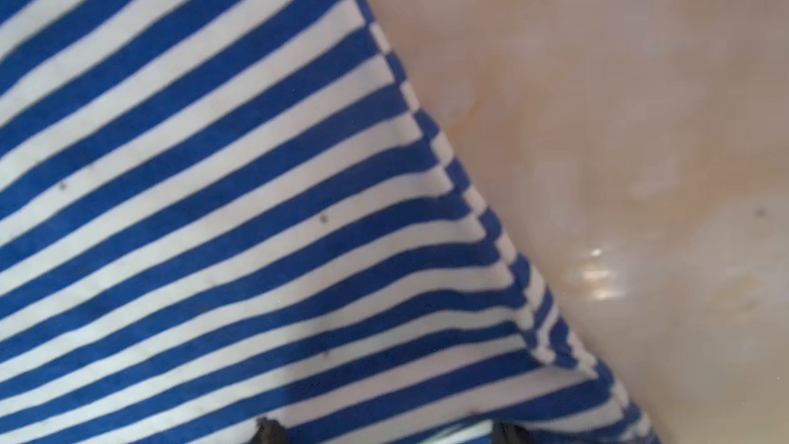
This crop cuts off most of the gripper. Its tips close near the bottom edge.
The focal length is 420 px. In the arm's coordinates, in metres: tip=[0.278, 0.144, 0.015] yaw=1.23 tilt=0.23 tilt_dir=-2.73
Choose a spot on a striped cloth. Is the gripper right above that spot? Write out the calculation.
Striped cloth: pixel (150, 227)
Going straight down, the gripper lands at: (382, 439)
Gap right in the image ≈ -0.045 m
Gap up in the image ≈ 0.046 m
Image right, in the arm's axes = (cos(yaw), sin(yaw)) = (cos(1.23), sin(1.23)) = (0.334, 0.942)
Image up, in the arm's axes = (-sin(yaw), cos(yaw)) = (-0.942, 0.334)
Move = gap right * image right + gap up * image up = -0.045 * (0.334, 0.942) + 0.046 * (-0.942, 0.334) = (-0.058, -0.027) m
Target = tip + move = (0.278, 0.144) + (-0.058, -0.027) = (0.220, 0.117) m
Length of the move = sqrt((-0.058)^2 + (-0.027)^2) = 0.064 m
Lined up (within 0.02 m)? 0.064 >= 0.02, so no
